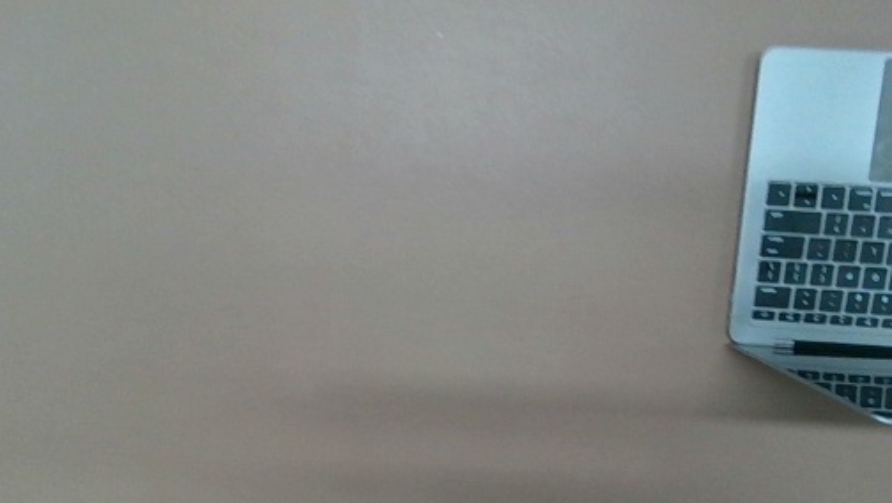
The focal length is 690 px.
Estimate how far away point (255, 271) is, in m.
0.521
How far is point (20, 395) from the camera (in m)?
0.546
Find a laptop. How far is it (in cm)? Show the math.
Pixel: (869, 271)
Opposite edges: (865, 412), (881, 51)
Span in pixels = sqrt((881 - 865)^2 + (412 - 51)^2) = 361 px
Real span: about 25.7 cm
Depth = focal length * real span / span in pixels = 690 * 25.7 / 361 = 49.1 cm
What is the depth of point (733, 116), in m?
0.485
